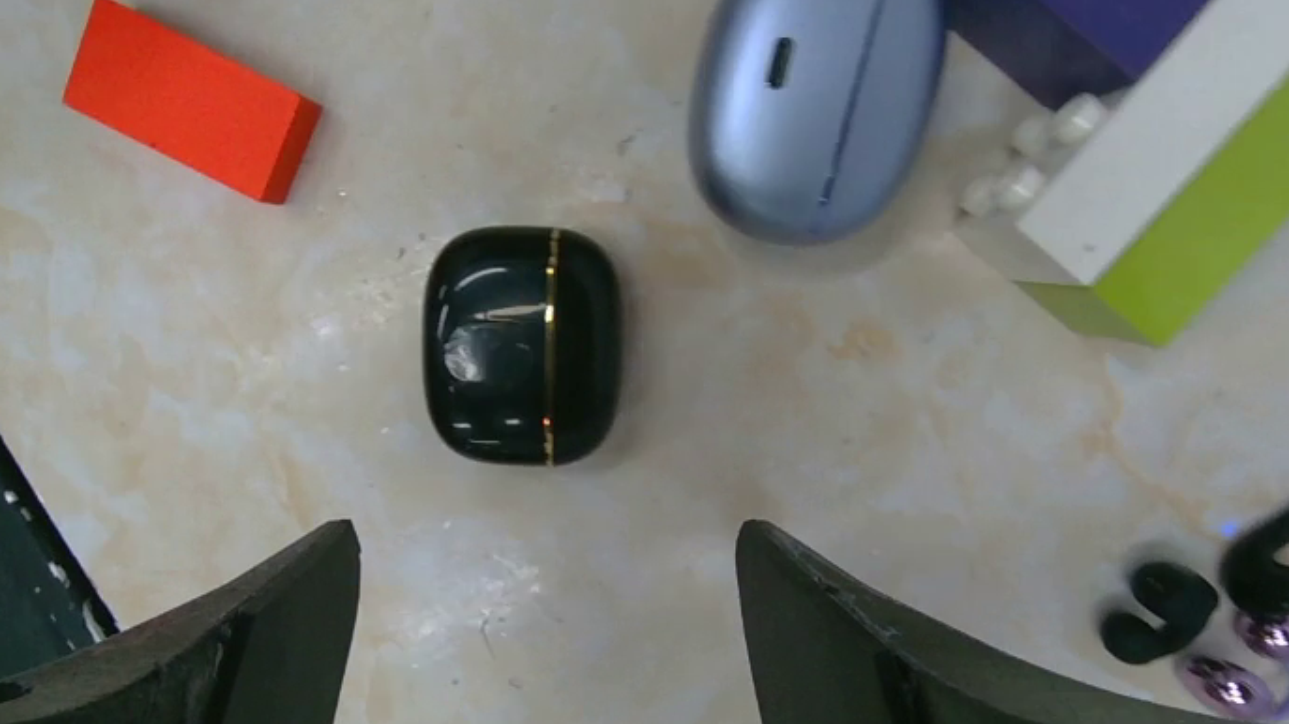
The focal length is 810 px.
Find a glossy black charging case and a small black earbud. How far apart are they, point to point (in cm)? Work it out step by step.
Glossy black charging case: pixel (520, 346), depth ≈ 17.1 cm
Small black earbud: pixel (1179, 597), depth ≈ 18.8 cm
Offset across the image ≈ 16.4 cm
Depth offset = 18.8 − 17.1 = 1.7 cm
Distance = √(offset across the image² + depth offset²) = √(16.4² + 1.7²) = 16.5 cm
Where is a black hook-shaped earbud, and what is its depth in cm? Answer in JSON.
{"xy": [1278, 589], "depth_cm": 18.4}
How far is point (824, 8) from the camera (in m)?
0.151
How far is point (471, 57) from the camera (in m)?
0.184
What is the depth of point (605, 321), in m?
0.174
